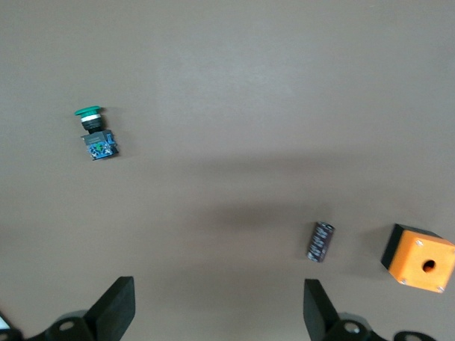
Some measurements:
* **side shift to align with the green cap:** 0.216 m left
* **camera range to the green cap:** 0.433 m
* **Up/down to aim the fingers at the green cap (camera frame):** Up
